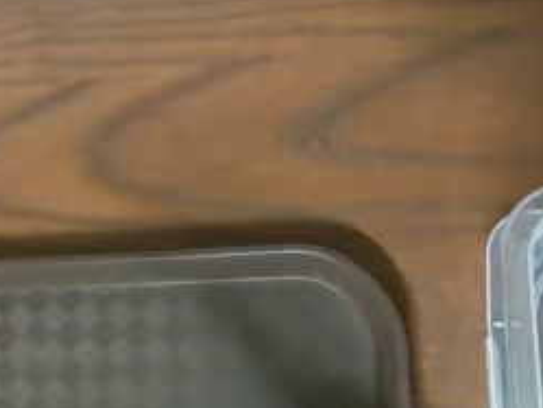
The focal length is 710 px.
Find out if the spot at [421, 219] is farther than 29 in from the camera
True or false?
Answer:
False
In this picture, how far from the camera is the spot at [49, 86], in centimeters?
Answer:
36.8 cm
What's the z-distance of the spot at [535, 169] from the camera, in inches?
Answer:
12.1 in
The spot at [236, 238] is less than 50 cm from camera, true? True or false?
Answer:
True
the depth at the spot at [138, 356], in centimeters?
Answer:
33.3 cm
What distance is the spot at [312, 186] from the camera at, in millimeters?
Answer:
328 mm
